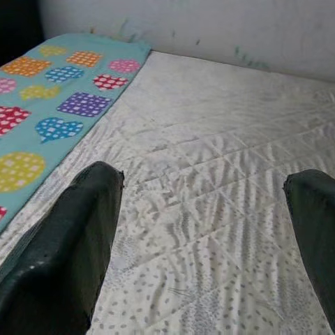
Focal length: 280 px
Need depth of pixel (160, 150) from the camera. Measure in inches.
Approx. 28.5 in.
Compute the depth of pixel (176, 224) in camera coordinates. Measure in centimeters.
Approx. 55.0 cm.
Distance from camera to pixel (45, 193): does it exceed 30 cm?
Yes.
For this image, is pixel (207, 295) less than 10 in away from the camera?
No.
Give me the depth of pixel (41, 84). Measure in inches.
Approx. 36.6 in.
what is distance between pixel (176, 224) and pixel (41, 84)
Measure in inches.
Approx. 26.8 in.
